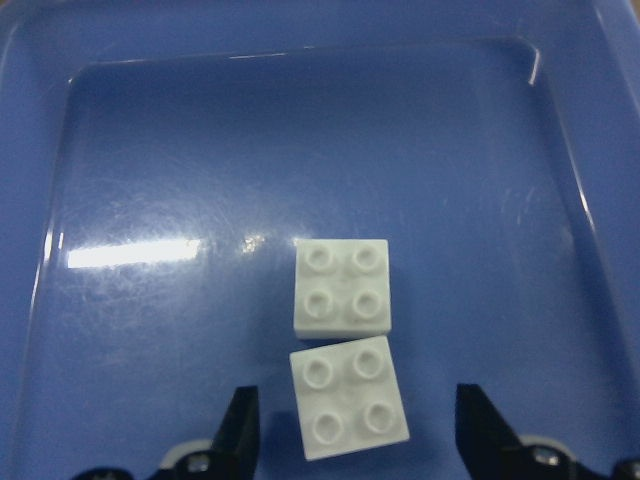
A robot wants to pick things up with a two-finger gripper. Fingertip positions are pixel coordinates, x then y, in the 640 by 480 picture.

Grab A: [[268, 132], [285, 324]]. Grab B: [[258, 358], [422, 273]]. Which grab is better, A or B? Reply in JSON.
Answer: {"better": "B", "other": "finger_hits_object"}

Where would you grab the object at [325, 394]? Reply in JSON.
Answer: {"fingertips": [[262, 349], [419, 340]]}

